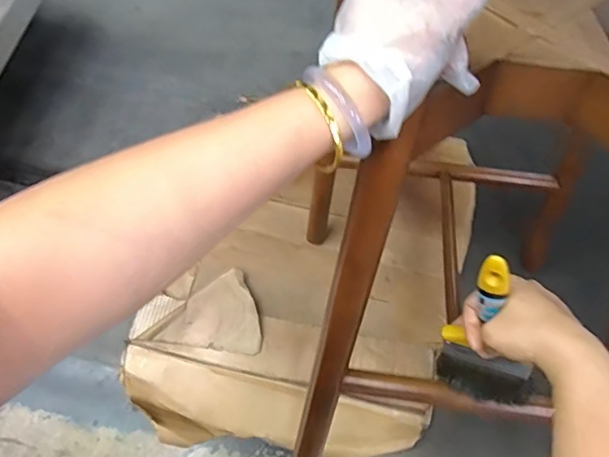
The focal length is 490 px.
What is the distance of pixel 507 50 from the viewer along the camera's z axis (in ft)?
1.349

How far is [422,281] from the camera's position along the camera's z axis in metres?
0.969

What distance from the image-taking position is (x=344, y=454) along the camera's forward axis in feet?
3.008

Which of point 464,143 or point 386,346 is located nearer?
point 386,346

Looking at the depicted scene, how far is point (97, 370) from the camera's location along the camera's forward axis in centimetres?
135.4

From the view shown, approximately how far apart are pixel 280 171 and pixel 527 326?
24.9cm

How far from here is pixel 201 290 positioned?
3.342 ft

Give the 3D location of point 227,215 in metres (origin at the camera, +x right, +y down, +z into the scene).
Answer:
(-0.046, -0.008, 0.300)

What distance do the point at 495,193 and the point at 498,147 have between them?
116mm

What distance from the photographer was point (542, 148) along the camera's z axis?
39.99 inches

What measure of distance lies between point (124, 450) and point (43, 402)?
25.3 centimetres

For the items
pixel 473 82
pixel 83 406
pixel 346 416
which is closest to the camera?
pixel 473 82

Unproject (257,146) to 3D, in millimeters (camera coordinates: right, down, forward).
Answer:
(-28, -49, 295)

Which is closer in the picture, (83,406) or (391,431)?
(391,431)

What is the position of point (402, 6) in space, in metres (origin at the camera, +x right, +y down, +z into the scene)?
(0.058, -0.133, 0.289)

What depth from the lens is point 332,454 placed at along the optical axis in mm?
918

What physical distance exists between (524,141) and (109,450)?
4.179 feet

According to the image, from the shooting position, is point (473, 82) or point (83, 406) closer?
point (473, 82)

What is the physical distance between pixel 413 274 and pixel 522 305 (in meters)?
0.580

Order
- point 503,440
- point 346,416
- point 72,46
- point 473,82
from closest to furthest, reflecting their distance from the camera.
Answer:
point 473,82
point 503,440
point 346,416
point 72,46

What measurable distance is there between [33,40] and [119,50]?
0.858 feet

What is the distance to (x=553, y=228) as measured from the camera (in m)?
0.923

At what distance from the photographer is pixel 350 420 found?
94.3cm
